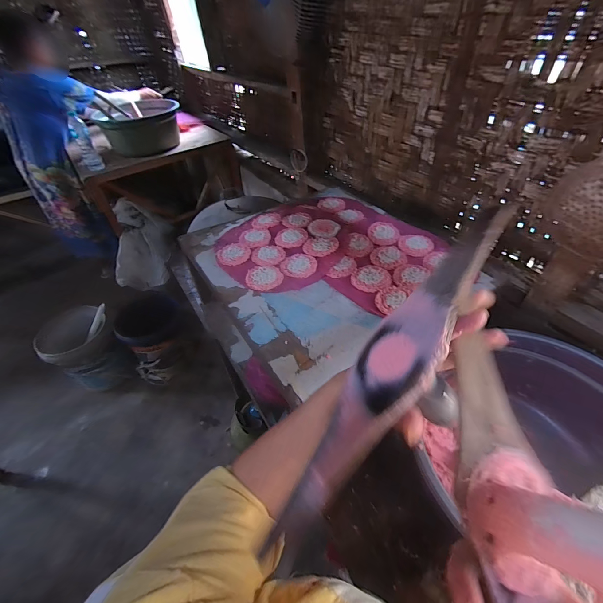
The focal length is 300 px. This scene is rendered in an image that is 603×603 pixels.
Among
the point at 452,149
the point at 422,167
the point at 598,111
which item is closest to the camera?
the point at 598,111

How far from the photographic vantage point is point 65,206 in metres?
1.694

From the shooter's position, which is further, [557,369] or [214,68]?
[214,68]

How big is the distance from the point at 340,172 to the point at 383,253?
2.331 feet

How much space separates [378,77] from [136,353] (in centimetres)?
154.7

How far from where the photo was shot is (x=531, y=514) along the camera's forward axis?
0.527ft

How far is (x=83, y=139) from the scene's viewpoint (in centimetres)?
125.5

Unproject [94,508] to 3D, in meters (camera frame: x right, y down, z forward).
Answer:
(-0.867, 0.869, 1.238)

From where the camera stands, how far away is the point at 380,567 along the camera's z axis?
0.485 metres

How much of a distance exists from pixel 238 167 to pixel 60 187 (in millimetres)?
959

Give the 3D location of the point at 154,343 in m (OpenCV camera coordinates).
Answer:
(-0.746, 0.216, 1.504)

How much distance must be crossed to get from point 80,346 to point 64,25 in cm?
190.7

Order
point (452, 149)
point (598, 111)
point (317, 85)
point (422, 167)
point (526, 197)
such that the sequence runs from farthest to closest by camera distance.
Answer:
point (317, 85)
point (422, 167)
point (452, 149)
point (526, 197)
point (598, 111)

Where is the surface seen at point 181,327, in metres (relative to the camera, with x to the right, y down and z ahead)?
(-0.631, 0.139, 1.554)

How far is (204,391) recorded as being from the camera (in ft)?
4.567

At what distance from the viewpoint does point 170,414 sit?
4.579 feet

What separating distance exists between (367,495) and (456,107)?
898 millimetres

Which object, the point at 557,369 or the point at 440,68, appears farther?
the point at 440,68

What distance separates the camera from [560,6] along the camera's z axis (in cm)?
52.1

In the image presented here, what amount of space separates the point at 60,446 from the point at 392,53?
1.996m

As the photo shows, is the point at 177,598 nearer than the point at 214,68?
Yes

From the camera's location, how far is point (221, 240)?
77.2 centimetres

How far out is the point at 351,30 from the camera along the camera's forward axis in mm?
870
